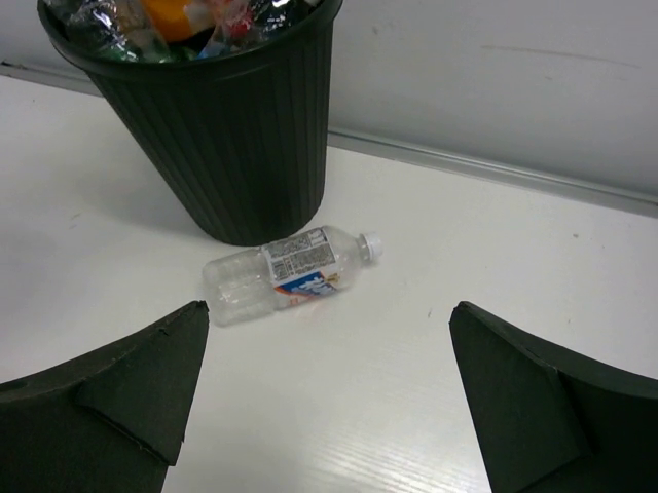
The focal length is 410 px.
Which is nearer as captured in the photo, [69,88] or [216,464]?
[216,464]

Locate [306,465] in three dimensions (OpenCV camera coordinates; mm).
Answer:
(-28, 204, 382)

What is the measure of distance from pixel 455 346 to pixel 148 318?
41.0 cm

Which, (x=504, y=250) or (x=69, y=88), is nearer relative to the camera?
(x=504, y=250)

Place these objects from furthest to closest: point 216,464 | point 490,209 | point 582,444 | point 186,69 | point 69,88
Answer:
point 69,88 > point 490,209 > point 216,464 > point 186,69 > point 582,444

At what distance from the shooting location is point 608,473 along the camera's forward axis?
0.07 meters

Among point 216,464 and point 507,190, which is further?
point 507,190

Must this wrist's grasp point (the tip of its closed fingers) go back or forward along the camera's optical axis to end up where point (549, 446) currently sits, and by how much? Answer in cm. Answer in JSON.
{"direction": "back", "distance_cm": 6.7}

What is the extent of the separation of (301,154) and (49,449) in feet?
1.19

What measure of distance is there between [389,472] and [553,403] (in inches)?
13.63

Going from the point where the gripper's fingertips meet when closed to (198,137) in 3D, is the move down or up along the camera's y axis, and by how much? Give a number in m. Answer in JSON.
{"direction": "up", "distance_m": 0.110}

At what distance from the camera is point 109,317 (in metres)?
0.46

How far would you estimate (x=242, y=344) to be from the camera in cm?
44.3

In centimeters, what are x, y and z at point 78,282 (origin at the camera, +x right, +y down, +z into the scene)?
(-31.1, 3.8, 48.4)

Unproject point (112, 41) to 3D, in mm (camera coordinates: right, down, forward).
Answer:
(-177, -166, 315)

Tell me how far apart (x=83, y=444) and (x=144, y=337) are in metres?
0.03

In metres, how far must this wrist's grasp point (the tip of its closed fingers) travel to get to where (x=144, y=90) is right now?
0.22

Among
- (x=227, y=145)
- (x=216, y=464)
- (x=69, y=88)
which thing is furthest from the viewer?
(x=69, y=88)

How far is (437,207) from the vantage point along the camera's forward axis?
0.53m

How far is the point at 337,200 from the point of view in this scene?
54.0 centimetres

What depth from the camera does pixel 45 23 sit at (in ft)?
0.97

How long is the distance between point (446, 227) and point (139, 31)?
0.39m

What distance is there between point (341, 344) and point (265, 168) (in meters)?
0.20

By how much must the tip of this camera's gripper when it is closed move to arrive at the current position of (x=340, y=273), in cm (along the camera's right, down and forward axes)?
(0.7, 0.2, 28.6)

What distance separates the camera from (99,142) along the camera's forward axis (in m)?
0.60

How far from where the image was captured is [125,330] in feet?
1.48

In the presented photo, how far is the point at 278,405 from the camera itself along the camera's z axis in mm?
410
